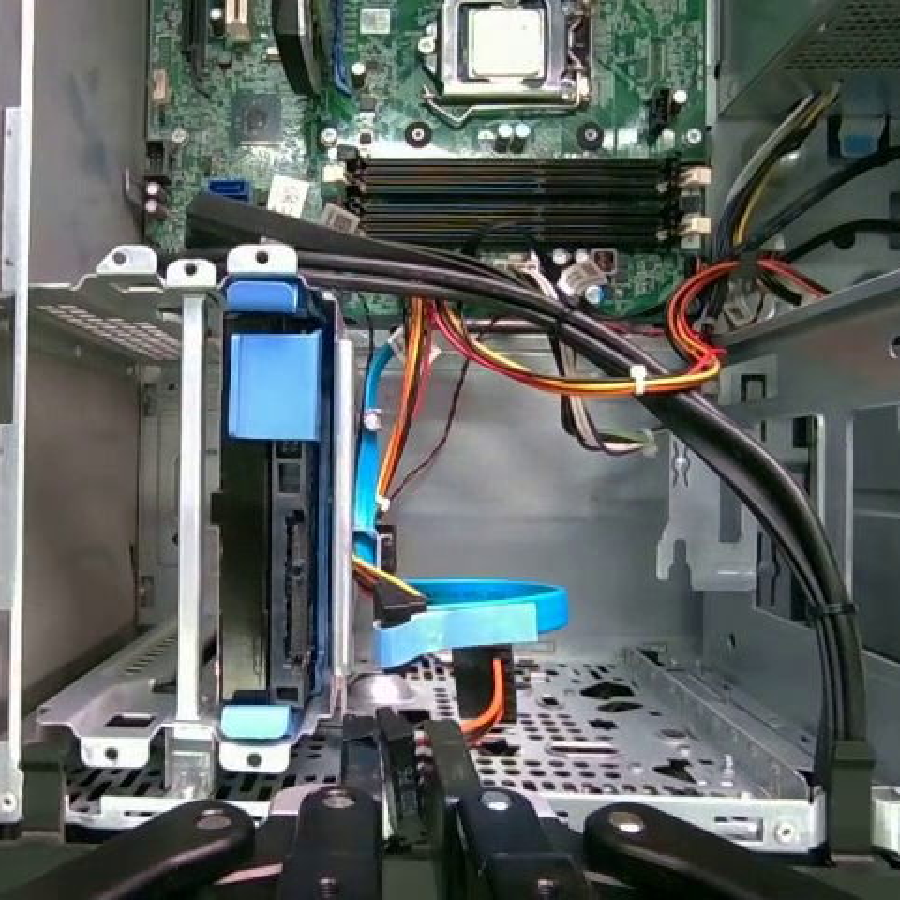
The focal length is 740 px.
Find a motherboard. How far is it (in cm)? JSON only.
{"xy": [497, 126], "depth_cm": 32.3}
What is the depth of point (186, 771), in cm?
18.4
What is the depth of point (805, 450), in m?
0.320
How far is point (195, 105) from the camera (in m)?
0.328
